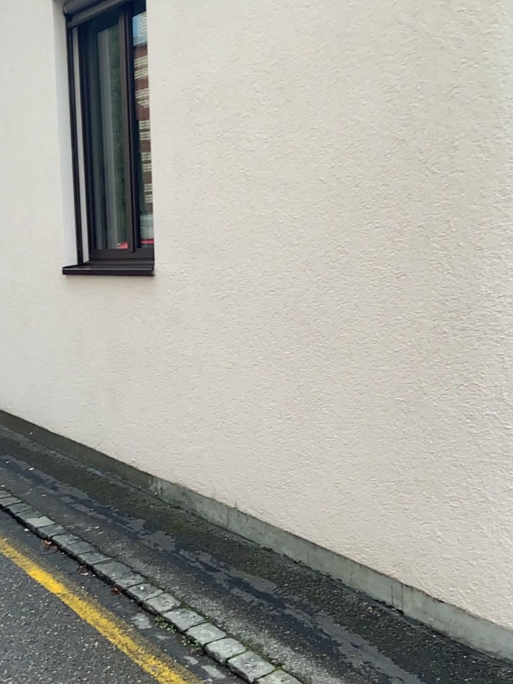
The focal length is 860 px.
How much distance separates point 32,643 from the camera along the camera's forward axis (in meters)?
3.31

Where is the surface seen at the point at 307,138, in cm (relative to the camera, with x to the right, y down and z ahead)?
(22, -87, 375)

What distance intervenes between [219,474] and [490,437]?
1699 mm

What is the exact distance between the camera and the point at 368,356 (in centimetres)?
357

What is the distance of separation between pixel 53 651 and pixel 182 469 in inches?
62.9

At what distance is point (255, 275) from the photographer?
4.11 metres

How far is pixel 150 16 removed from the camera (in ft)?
15.4

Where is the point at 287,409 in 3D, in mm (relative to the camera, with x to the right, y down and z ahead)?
(144, 313, 3986)

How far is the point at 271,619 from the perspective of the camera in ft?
11.6

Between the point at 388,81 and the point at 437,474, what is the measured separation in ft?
4.97

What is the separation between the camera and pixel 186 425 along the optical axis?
15.3 feet

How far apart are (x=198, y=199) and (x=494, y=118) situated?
5.92 ft

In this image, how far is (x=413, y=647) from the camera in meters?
3.29

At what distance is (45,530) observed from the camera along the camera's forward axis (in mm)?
4620

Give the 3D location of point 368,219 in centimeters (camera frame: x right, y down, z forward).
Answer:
(45, -49, 351)

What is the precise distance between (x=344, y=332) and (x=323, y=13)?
1311 mm

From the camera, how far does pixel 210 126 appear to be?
433cm

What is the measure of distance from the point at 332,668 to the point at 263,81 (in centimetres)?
253
